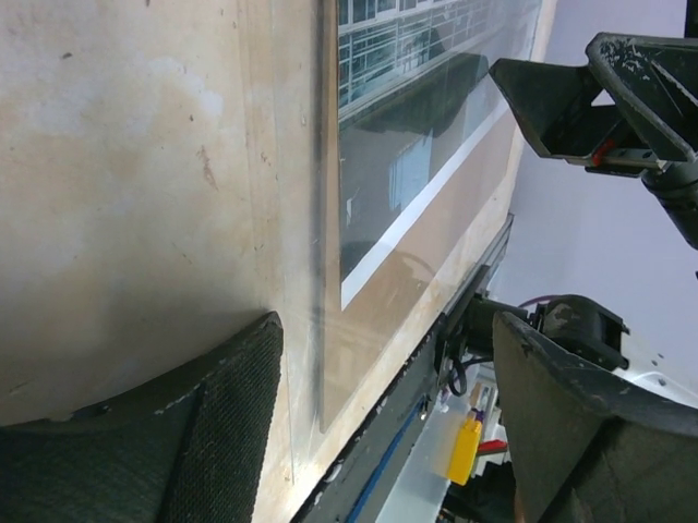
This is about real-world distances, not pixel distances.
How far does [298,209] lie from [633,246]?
27.36 inches

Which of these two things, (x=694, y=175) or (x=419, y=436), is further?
(x=419, y=436)

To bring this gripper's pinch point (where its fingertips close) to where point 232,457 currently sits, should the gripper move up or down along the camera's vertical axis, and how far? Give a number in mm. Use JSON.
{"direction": "down", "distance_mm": 22}

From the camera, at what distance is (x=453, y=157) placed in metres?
0.291

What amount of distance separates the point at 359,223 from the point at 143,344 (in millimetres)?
99

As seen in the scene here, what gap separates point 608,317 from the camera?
44.3 cm

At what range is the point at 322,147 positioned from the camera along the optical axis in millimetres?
146

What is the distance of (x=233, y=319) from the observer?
13.2 cm

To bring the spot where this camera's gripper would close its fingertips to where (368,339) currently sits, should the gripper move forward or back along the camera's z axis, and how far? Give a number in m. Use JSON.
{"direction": "forward", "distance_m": 0.081}

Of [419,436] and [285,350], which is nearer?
[285,350]

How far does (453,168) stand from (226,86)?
216 millimetres

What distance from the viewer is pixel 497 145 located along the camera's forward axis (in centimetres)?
43.5

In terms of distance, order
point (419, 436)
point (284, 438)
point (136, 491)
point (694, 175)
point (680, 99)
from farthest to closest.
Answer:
1. point (419, 436)
2. point (694, 175)
3. point (680, 99)
4. point (284, 438)
5. point (136, 491)

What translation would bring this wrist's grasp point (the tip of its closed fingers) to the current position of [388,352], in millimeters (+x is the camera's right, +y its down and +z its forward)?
(11, 34, 129)

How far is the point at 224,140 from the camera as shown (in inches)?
4.29

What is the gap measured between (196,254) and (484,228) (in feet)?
1.459

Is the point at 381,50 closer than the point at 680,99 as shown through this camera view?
Yes

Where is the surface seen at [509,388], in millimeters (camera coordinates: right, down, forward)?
(42, 33, 120)

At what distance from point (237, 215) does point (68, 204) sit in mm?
44

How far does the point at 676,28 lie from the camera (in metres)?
0.570

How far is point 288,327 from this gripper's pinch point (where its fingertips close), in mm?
34

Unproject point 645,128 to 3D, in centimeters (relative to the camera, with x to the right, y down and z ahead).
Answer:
(15.4, -7.0, 23.3)

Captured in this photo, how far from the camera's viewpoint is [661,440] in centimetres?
5.4

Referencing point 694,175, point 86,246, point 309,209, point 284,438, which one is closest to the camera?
point 86,246

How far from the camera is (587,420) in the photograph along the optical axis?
74mm

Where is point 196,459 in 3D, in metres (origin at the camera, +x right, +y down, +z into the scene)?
(-0.026, 0.034, 0.083)
